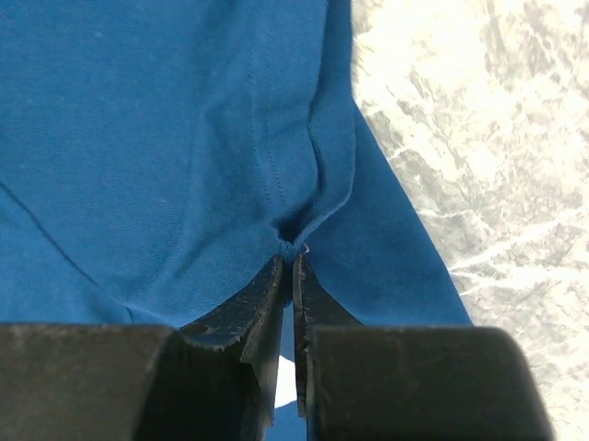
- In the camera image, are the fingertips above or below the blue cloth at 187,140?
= below
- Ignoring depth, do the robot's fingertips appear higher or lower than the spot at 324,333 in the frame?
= higher
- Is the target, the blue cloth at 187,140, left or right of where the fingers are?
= left
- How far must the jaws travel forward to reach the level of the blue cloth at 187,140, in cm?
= 5.5
